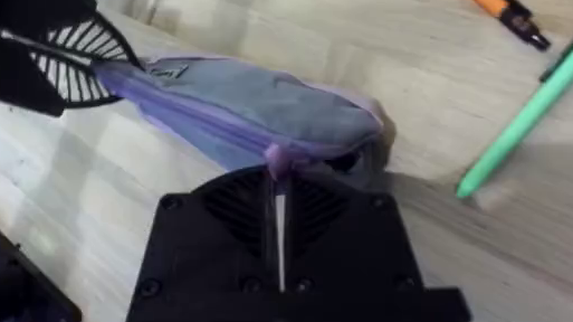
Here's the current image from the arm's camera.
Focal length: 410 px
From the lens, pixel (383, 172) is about 29 centimetres away.
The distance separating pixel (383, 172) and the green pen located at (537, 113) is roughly 10 centimetres.
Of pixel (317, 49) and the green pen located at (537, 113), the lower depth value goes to the green pen located at (537, 113).
